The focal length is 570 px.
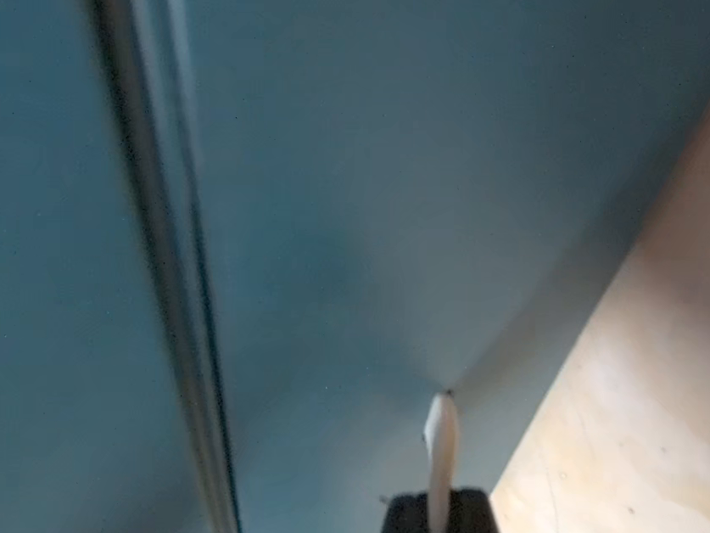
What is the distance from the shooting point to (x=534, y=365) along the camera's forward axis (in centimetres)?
11.8

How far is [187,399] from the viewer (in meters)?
0.072

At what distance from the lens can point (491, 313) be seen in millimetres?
92

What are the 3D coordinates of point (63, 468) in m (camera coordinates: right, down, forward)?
(-0.031, 0.020, 0.069)

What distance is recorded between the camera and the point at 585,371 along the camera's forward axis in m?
0.127

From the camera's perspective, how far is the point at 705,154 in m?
0.085

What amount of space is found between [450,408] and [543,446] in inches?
2.49

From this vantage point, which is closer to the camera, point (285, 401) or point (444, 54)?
point (444, 54)

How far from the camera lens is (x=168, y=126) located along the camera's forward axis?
0.150 feet

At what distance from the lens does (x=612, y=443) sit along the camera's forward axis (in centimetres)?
12.5

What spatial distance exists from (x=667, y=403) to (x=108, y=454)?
0.314 ft

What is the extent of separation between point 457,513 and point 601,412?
0.055m

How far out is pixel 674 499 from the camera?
0.112m

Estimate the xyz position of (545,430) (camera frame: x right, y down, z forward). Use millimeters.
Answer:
(51, 40, 148)

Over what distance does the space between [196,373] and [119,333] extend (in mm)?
12

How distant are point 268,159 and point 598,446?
0.367ft

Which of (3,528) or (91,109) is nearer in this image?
(91,109)

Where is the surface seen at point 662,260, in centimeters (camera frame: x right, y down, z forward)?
(5.7, -0.1, 9.8)

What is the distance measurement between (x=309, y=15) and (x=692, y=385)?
0.095m

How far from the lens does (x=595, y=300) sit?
0.363 feet

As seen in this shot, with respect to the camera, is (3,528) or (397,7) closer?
(397,7)
